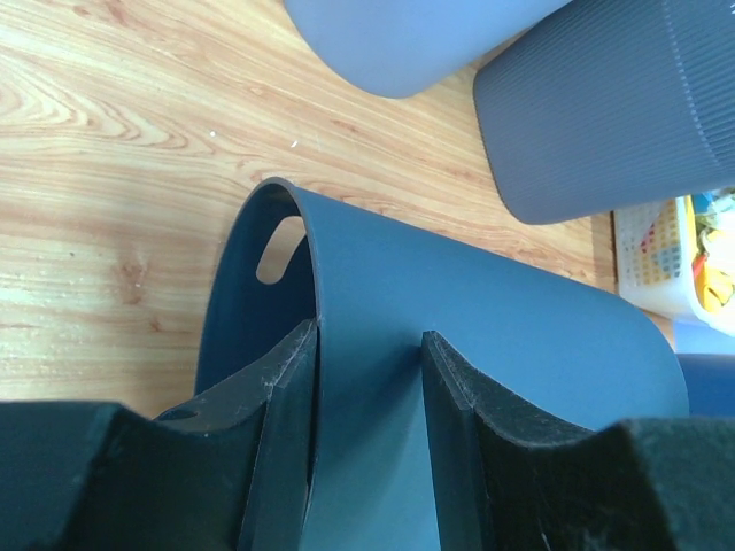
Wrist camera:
Checking: how far is the surface at (402, 29) from my camera right now (centimeters)?
Answer: 33.3 centimetres
In terms of depth, which comes first from the camera: the surface at (333, 351) or the surface at (280, 31)?
Answer: the surface at (333, 351)
Has the surface at (7, 149) got more than 45 centimetres of space between it and the camera?
Answer: nope
